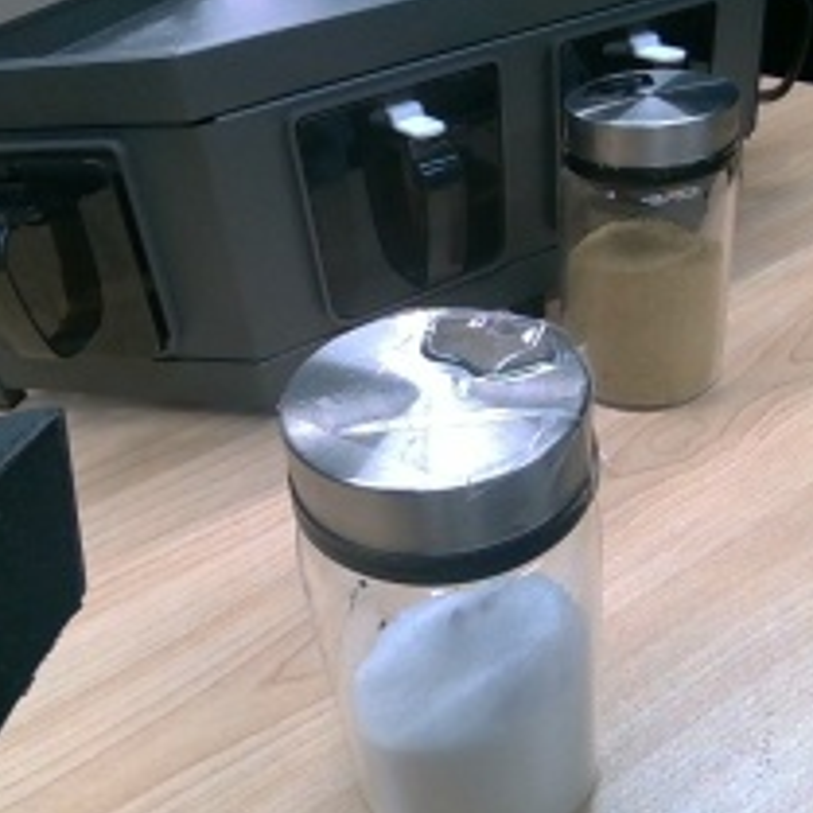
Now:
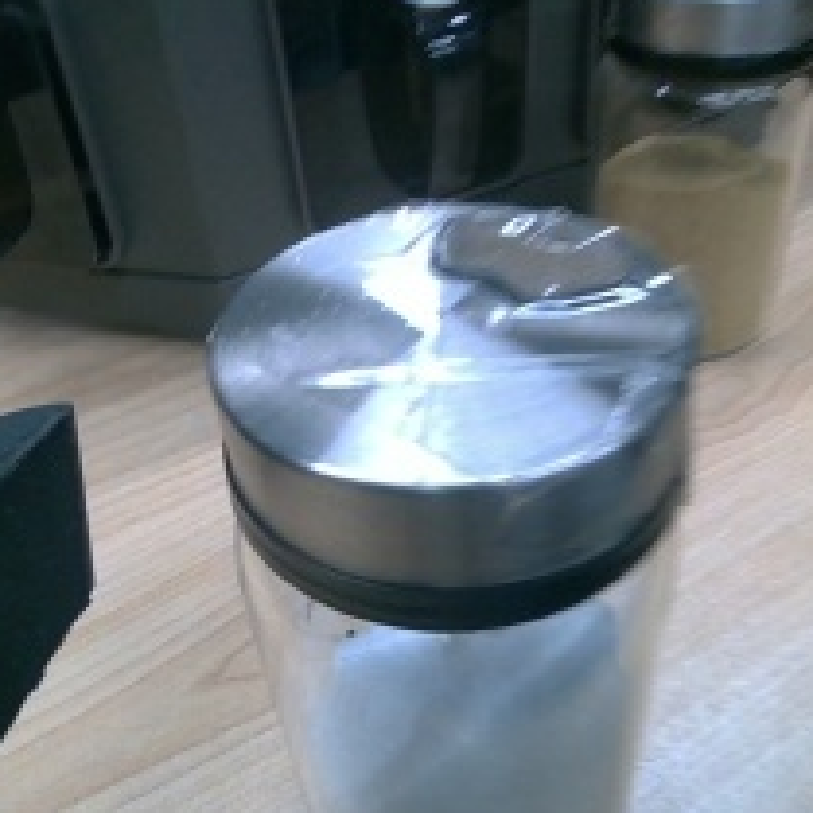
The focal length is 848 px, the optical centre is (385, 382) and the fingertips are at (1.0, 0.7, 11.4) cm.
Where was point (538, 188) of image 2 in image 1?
[519, 270]
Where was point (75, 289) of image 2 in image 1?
[137, 375]
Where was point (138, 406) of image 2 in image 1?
[195, 469]
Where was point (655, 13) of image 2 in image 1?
[597, 137]
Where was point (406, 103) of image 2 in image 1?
[406, 210]
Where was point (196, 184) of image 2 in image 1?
[238, 286]
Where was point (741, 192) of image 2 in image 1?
[680, 270]
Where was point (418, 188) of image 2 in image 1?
[419, 277]
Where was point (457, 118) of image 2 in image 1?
[446, 221]
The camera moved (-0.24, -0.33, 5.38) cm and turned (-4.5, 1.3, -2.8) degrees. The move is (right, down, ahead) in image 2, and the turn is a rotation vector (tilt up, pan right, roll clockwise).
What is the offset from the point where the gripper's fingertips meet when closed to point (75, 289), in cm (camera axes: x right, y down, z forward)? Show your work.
Same point in image 1: (137, 375)
Lens distortion: small
Without the rotation = (137, 375) rotated by (4.5, -1.3, 2.8) degrees = (117, 295)
Shift in x = 117 − 75 = 42 px
Pixels from centre = 117 − 385 = -268 px
Depth = (focal length × move right − pixels from centre × move ahead) ÷ shift = (848 × (-0.24) − (-268) × 5.38) ÷ 42 = (-203.52 − (-1441.84)) ÷ 42 = 1238.32 ÷ 42 = 29.5 cm
Right of the camera = (x − centre x) × depth ÷ focal length = (75 − 385) × 29.5 ÷ 848 = -10.8 cm
Down from the camera = (y − centre y) × depth ÷ focal length = (289 − 382) × 29.5 ÷ 848 = -3.2 cm
From the fingertips = (right, down, depth) − fingertips = (-10.8, -3.2, 29.5) − (1.0, 0.7, 11.4) = (-11.8, -3.9, 18.1) cm
Between the fingers? no
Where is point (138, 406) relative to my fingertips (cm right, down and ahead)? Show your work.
Same point in image 1: (195, 469)
Lens distortion: small
Without the rotation = (195, 469) rotated by (4.5, -1.3, 2.8) degrees = (173, 393)
Shift in x = 173 − 138 = 35 px
Pixels from centre = 173 − 385 = -212 px
Depth = (focal length × move right − pixels from centre × move ahead) ÷ shift = (848 × (-0.24) − (-212) × 5.38) ÷ 35 = (-203.52 − (-1140.56)) ÷ 35 = 937.04 ÷ 35 = 26.8 cm
Right of the camera = (x − centre x) × depth ÷ focal length = (138 − 385) × 26.8 ÷ 848 = -7.8 cm
Down from the camera = (y − centre y) × depth ÷ focal length = (406 − 382) × 26.8 ÷ 848 = 0.8 cm
From the fingertips = (right, down, depth) − fingertips = (-7.8, 0.8, 26.8) − (1.0, 0.7, 11.4) = (-8.8, 0.1, 15.4) cm
Between the fingers? no
